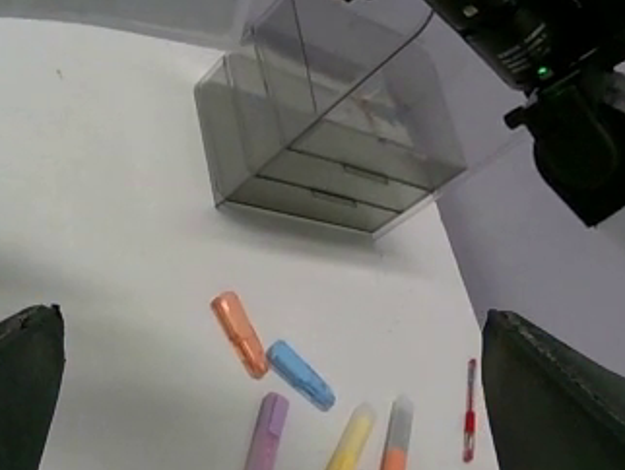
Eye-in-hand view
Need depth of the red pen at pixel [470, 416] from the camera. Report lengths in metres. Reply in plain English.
The camera is separated from the red pen at pixel [470, 416] by 0.911 m.

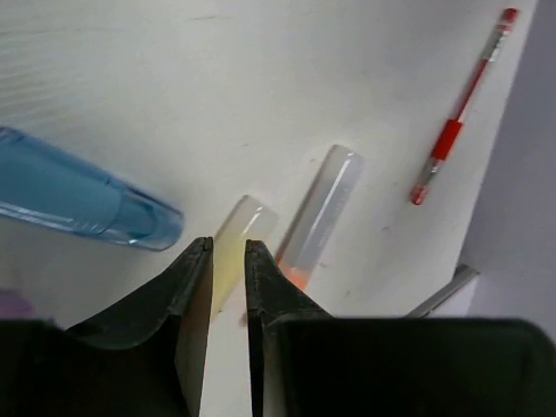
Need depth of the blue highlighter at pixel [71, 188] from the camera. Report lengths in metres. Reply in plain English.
The camera is separated from the blue highlighter at pixel [71, 188] by 0.146 m.

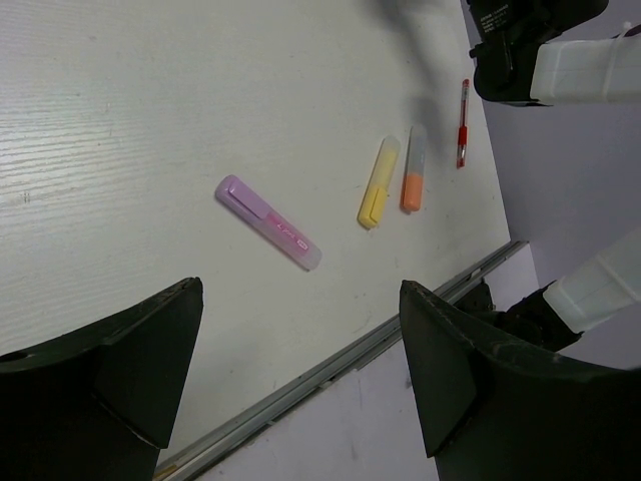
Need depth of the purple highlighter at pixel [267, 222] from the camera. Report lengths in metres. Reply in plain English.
The camera is separated from the purple highlighter at pixel [267, 222] by 0.338 m.

